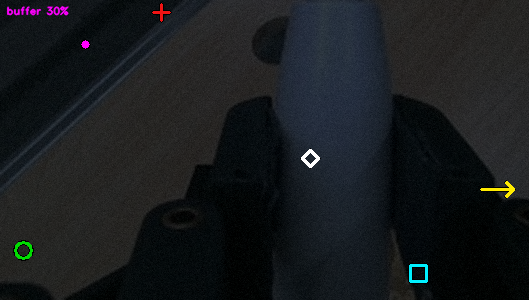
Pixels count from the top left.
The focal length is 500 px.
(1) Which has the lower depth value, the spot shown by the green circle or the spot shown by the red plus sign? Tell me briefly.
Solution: The spot shown by the green circle, I think.
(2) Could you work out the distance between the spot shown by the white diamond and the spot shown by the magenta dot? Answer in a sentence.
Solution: That's roughly 53.6in.
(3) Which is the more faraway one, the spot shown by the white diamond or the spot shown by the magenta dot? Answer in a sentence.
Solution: The spot shown by the magenta dot is the farther one.
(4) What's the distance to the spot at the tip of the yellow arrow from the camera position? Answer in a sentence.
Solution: It's roughly 11.8in from the lens.
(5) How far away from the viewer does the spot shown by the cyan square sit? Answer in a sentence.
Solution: I'd say 3.2in.
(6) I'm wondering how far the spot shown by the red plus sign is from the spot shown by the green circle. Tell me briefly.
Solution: Approximately 41.7in.
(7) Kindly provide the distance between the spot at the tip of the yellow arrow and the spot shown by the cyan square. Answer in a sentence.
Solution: It's about 9.9in.
